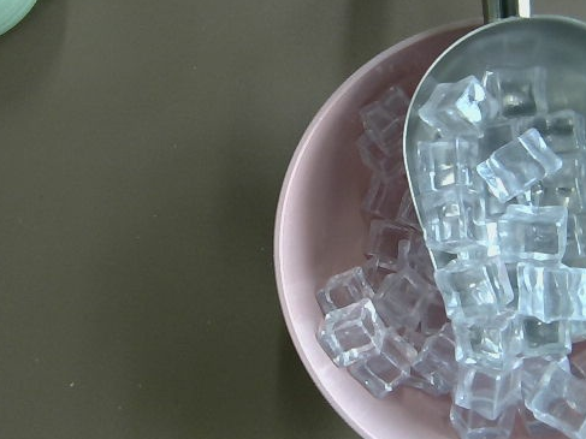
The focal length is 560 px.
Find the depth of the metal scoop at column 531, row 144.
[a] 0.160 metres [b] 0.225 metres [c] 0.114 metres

[b] 0.225 metres

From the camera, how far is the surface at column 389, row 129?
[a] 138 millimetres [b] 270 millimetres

[b] 270 millimetres

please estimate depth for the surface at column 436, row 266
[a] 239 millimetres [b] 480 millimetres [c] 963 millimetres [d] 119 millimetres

[a] 239 millimetres

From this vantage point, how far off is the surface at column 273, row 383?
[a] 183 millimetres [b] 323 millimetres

[b] 323 millimetres

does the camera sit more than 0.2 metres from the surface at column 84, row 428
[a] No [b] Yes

[b] Yes

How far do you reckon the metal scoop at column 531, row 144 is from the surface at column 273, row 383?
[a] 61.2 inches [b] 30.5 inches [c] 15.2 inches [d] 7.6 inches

[d] 7.6 inches

